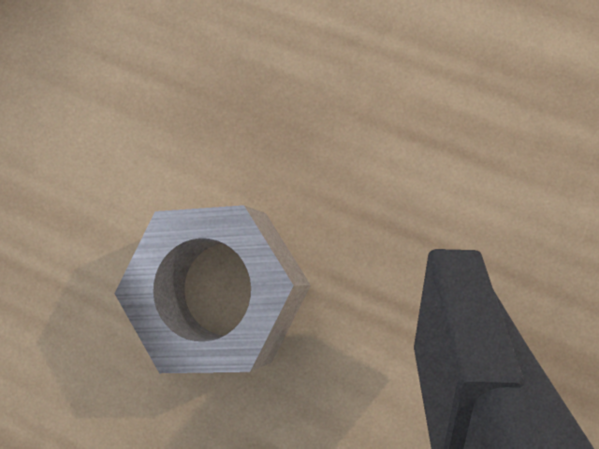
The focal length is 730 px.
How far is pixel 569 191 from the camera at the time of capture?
116mm

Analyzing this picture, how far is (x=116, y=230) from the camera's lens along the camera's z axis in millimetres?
132

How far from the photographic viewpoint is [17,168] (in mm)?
138

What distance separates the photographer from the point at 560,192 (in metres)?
0.12

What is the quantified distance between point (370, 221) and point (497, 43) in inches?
1.42

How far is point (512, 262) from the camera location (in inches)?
4.61

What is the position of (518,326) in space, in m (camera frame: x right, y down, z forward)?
(0.035, 0.016, 0.116)

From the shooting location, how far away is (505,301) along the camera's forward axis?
0.12m

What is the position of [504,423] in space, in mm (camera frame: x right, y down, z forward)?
(21, 21, 76)

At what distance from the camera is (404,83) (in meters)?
0.12

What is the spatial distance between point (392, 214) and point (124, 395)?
0.06 m

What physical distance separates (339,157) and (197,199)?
0.03 metres

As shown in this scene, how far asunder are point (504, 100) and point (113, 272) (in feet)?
0.24

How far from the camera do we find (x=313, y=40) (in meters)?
0.13

